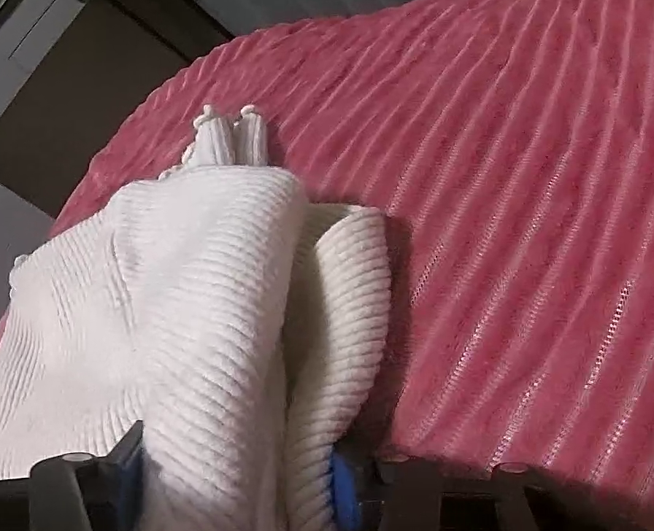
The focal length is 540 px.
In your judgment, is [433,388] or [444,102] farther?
[444,102]

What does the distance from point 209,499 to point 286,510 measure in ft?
0.06

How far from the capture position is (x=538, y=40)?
183mm

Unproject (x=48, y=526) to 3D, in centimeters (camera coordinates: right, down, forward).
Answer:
(-3.8, 3.6, 6.1)

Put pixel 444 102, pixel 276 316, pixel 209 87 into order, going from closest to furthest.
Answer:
pixel 276 316 < pixel 444 102 < pixel 209 87

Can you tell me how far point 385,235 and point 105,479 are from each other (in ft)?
0.37

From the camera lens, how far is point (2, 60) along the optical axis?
1045mm

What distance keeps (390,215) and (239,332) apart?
0.251 feet

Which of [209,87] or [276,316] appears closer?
[276,316]

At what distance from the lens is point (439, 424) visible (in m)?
0.12

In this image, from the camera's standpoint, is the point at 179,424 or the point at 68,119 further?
the point at 68,119

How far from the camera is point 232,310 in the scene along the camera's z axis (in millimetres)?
117

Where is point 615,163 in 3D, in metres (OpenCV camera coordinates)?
(0.081, -0.029, 0.134)

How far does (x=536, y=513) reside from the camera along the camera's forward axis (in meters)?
0.08

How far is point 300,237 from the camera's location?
5.51 inches

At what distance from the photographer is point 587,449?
0.327 feet

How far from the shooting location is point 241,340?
112mm

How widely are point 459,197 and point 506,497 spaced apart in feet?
0.33

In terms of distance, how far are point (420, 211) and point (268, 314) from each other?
69 mm

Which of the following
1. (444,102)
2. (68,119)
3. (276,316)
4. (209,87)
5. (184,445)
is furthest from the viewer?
(68,119)

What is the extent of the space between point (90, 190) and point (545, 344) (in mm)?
371

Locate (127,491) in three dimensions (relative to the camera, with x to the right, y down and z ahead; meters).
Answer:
(-0.035, 0.041, 0.087)

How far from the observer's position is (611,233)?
12.4cm
